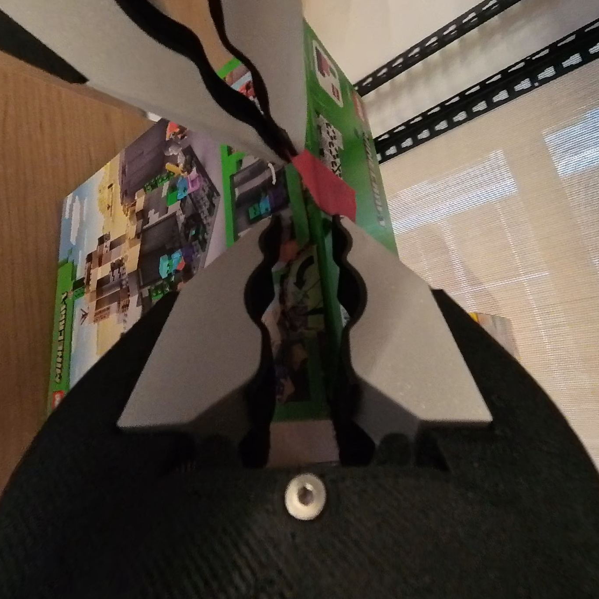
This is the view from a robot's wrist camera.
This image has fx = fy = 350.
- State how much farther from the camera pixel x=239, y=157 is than pixel x=198, y=72. (Unit: mm)
= 92
- State how much farther from the camera pixel x=136, y=298 is than pixel x=221, y=27. (Unit: mm)
= 147
- State how much farther from the camera pixel x=12, y=306 is than pixel x=265, y=0. (Unit: mm)
= 206
- depth from camera for pixel x=150, y=166
(Unit: mm)
= 228
- What's the 3D distance pixel x=12, y=306 to pixel x=265, y=0 in mm?
= 302
